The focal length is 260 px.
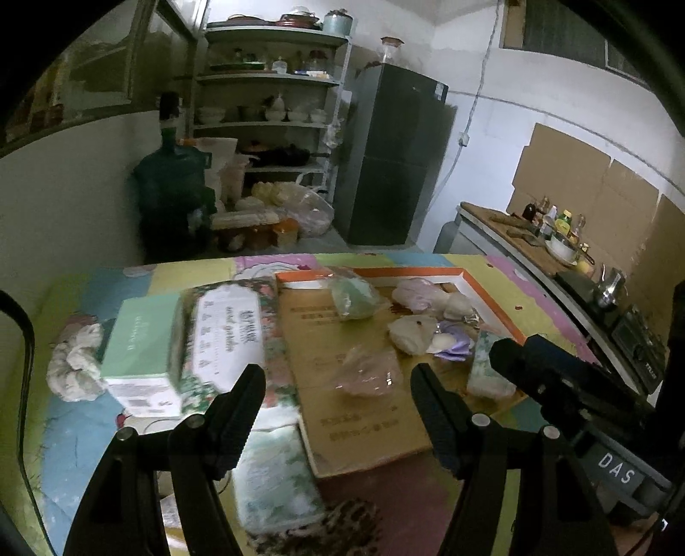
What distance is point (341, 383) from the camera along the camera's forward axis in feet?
0.692

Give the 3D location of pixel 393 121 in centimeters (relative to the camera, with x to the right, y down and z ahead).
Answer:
(36.3, -121.7, 148.0)

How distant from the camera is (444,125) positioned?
1.664 meters

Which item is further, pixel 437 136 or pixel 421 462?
pixel 437 136

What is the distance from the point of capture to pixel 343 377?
21.2 centimetres

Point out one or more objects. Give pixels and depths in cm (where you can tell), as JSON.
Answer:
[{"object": "cream plush toy", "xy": [413, 334], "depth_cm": 25.2}, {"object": "pastel cartoon-print cloth", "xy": [81, 427]}, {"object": "crumpled white cloth", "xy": [74, 364]}, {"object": "floral-print tissue pack", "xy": [226, 337], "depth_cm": 18.7}, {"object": "dark refrigerator", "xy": [394, 158], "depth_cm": 169.4}, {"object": "lilac plush toy", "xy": [417, 294], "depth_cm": 31.6}]

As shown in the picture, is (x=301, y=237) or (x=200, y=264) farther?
(x=301, y=237)

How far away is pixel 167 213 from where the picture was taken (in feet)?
2.340

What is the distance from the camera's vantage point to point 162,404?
16.0cm

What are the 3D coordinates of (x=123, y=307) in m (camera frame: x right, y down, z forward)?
(-0.196, 0.008, 0.178)

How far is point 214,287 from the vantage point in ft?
0.754

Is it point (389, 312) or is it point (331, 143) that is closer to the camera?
point (389, 312)

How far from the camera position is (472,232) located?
110.8 centimetres

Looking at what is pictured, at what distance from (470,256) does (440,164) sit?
176.7 cm

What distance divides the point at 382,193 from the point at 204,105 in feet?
4.993

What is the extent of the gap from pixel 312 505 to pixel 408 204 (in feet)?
7.247

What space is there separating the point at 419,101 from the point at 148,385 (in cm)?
202.3

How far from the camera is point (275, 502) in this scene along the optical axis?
118 millimetres
